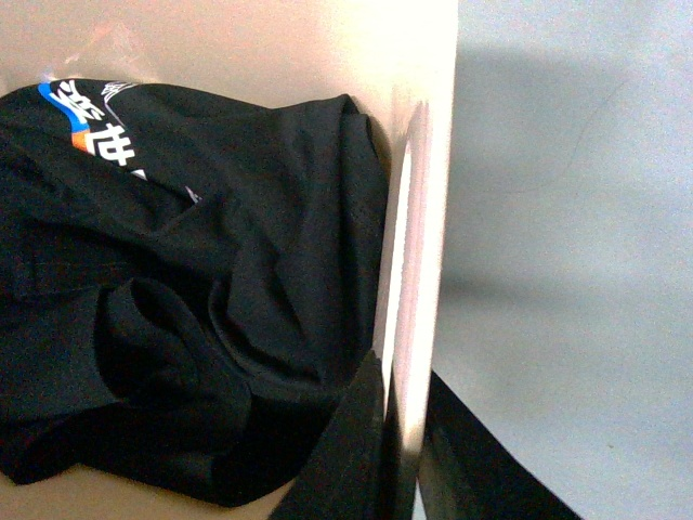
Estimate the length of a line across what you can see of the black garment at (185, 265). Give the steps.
Real size: about 22.3 cm
Edge pixels: (172, 489), (196, 91)
Apparent size = sqrt((196 - 172)^2 + (489 - 91)^2) = 399 px
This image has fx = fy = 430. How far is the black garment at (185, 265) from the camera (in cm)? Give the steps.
Depth = focal length * real size / apparent size = 430 * 22.3 / 399 = 24.0 cm
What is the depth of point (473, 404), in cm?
30.1
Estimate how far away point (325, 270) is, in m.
0.207
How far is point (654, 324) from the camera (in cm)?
29.6
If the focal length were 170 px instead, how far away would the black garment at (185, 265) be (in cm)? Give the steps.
Depth = focal length * real size / apparent size = 170 * 22.3 / 399 = 9.5 cm
